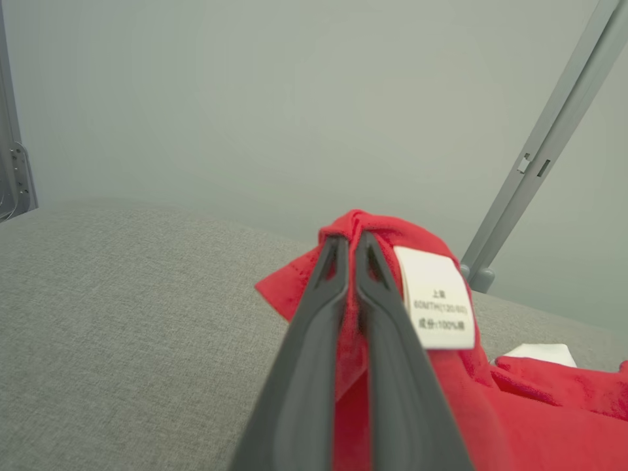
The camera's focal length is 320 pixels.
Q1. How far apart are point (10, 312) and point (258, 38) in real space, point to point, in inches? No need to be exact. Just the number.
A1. 17

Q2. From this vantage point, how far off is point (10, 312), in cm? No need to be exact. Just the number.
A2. 22

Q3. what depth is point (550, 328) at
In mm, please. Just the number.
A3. 320

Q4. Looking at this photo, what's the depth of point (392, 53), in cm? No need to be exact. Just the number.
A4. 45

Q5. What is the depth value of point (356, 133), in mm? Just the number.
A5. 507

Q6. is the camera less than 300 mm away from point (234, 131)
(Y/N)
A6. N

